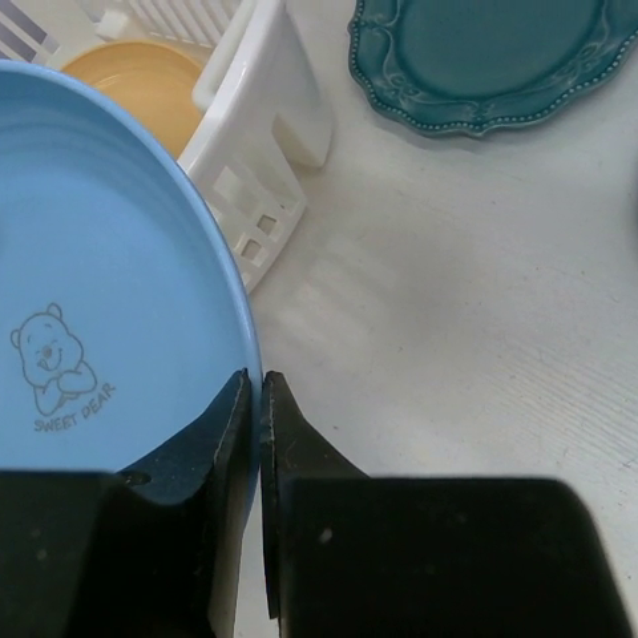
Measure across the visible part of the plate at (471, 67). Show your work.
True span ≈ 17.6 cm
Edge pixels: (350, 67), (620, 67)
Span in pixels = 620 − 350 = 270 px
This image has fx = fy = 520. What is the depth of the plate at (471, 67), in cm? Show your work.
Depth = focal length × true span ÷ span in pixels = 520 × 17.6 ÷ 270 = 33.9 cm
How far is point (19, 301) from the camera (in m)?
0.20
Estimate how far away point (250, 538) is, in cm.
4.8
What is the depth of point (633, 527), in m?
0.28
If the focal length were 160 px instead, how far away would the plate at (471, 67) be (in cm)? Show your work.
Depth = focal length × true span ÷ span in pixels = 160 × 17.6 ÷ 270 = 10.4 cm
